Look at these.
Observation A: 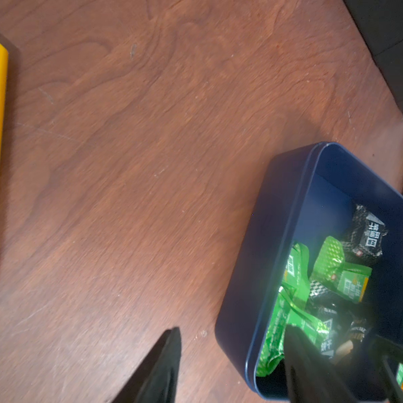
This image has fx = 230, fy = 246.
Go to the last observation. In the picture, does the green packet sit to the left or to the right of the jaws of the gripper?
right
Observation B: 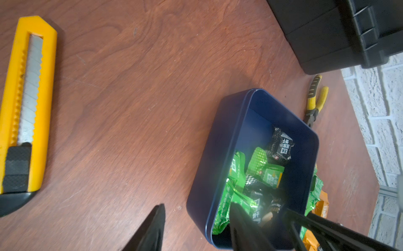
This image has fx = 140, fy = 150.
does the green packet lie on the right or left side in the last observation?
right
